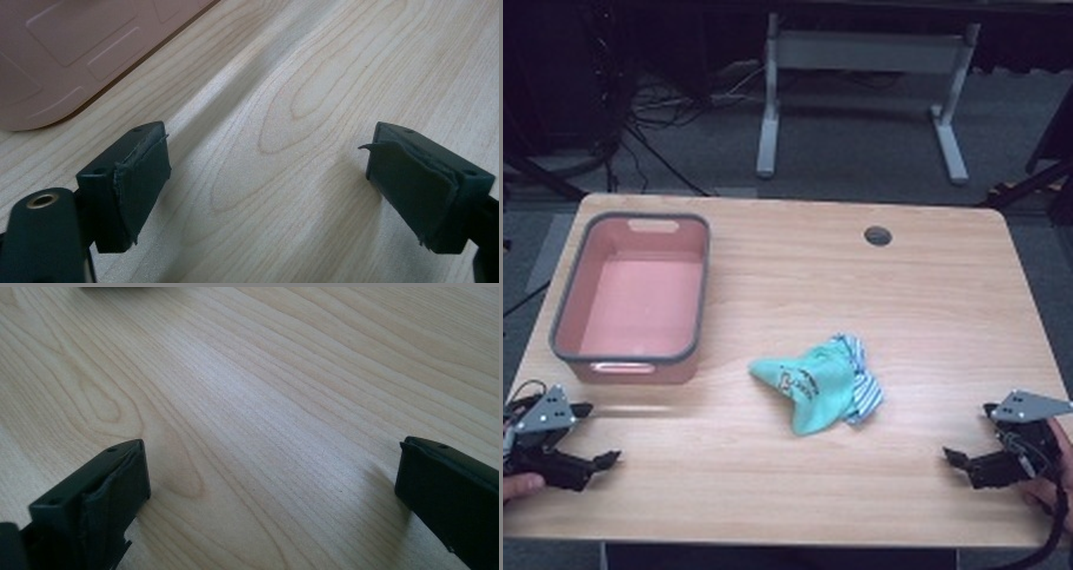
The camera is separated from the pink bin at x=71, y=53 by nine centimetres.
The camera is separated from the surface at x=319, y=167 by ten centimetres.
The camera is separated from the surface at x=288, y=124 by eleven centimetres.
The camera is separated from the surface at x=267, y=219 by ten centimetres.
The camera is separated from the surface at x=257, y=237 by nine centimetres.
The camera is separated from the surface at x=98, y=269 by nine centimetres.
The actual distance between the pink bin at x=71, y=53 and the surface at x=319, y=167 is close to ten centimetres.
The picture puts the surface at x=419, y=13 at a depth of fourteen centimetres.
